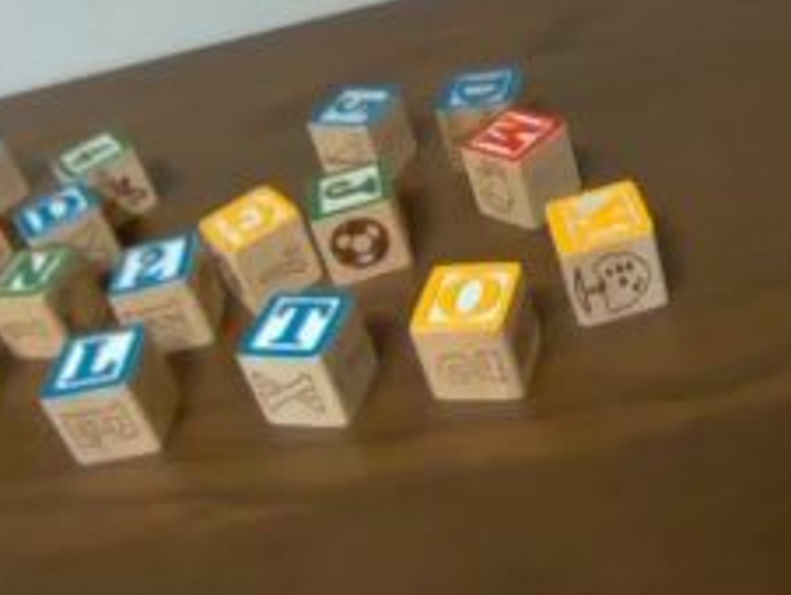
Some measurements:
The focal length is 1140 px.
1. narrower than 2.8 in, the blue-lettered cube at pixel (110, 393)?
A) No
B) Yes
B)
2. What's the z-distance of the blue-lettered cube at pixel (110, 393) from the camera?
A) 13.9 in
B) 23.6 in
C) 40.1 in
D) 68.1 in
A)
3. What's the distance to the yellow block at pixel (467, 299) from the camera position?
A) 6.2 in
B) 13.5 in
B)
